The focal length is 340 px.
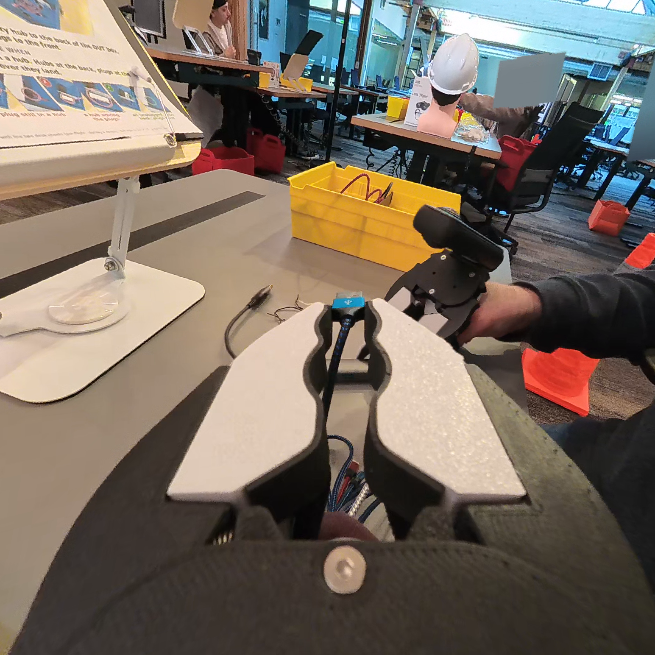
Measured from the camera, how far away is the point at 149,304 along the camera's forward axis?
42.0cm

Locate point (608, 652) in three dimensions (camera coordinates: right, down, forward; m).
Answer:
(0.034, 0.040, 0.039)

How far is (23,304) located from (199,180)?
0.54 meters

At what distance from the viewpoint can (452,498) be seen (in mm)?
60

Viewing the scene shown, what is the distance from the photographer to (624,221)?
140.08 inches

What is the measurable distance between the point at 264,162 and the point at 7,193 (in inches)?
140.74

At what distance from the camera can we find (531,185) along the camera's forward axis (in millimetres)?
2274

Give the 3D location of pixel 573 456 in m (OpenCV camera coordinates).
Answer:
(0.260, 0.136, 0.342)

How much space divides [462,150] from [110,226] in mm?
1620

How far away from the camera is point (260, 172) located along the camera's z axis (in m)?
3.51

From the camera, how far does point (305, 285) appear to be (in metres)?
0.51

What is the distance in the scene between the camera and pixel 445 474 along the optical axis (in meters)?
0.06

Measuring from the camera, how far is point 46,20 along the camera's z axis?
1.030ft

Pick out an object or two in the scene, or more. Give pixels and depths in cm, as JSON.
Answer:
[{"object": "blue USB-A plug", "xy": [349, 304], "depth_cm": 13.8}, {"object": "orange cone", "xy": [557, 371], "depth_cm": 137.2}, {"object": "yellow bin", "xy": [363, 221], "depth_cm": 56.8}, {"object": "grey table", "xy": [213, 243], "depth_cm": 57.7}, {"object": "white document stand", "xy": [72, 322], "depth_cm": 36.8}]

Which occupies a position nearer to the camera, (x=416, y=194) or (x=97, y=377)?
(x=97, y=377)

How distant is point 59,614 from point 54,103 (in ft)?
1.23

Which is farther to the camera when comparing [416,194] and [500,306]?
[416,194]

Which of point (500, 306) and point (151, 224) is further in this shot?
point (151, 224)
